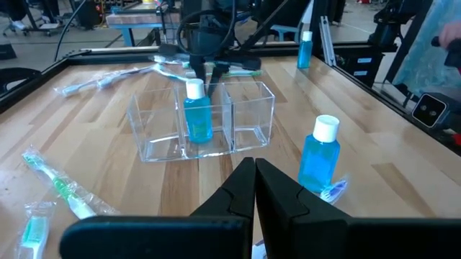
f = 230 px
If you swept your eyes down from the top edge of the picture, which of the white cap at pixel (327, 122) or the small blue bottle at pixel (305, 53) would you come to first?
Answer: the small blue bottle
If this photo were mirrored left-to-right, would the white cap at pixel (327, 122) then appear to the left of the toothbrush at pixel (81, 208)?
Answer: yes
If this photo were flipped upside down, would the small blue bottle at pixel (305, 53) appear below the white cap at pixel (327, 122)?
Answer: yes
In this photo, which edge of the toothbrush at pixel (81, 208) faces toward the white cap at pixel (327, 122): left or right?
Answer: right
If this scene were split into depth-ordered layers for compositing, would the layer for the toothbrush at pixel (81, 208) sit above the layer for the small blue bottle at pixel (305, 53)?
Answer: yes
